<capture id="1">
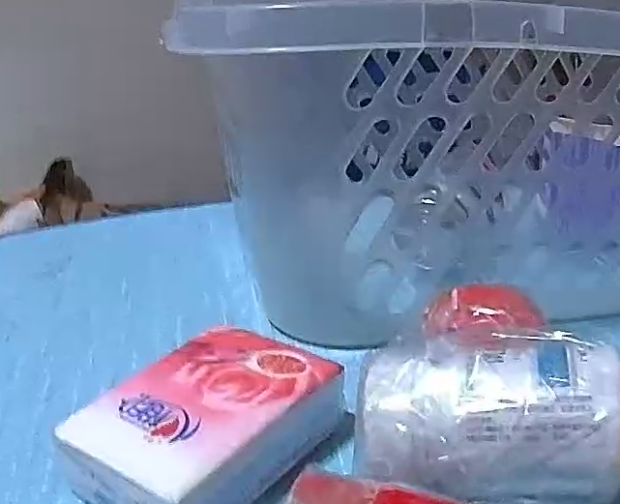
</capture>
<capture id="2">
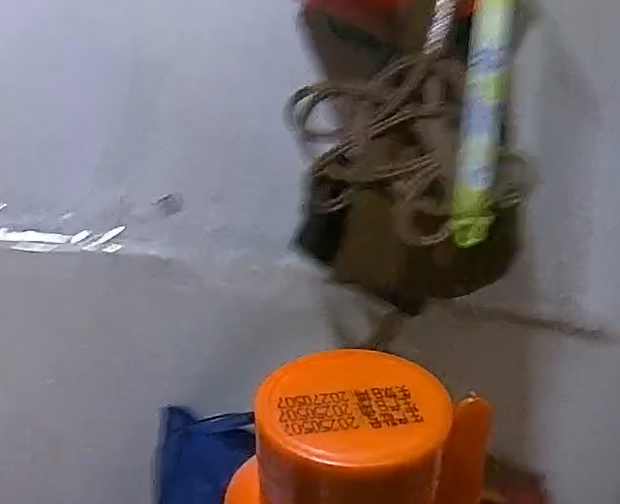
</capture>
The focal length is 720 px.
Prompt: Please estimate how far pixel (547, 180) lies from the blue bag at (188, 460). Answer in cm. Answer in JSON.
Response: {"value_cm": 67.2}

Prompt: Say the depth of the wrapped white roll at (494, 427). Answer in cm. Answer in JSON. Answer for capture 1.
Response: {"value_cm": 16.1}

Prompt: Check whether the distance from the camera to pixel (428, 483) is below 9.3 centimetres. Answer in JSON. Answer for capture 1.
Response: {"value": false}

